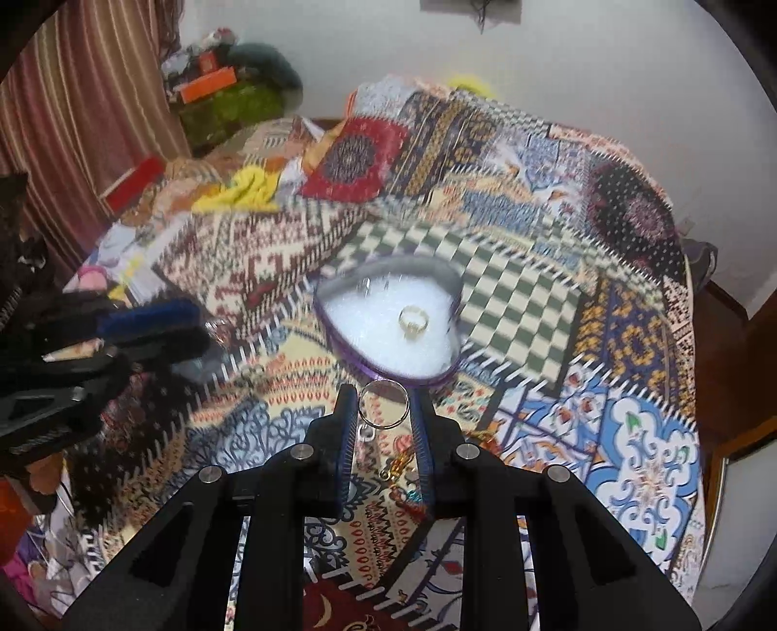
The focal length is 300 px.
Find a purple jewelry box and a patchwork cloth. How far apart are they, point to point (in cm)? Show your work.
Purple jewelry box: at (416, 266), depth: about 21.9 cm
Patchwork cloth: at (519, 309), depth: about 21.8 cm
Difference across the image: about 8.8 cm
Depth difference = 21.9 - 21.8 = 0.1 cm
Straight-line distance = sqrt(difference across the image^2 + depth difference^2) = sqrt(8.8^2 + 0.1^2) = 8.8 cm
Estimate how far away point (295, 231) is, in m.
0.276
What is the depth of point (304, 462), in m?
0.074
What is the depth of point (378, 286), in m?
0.214
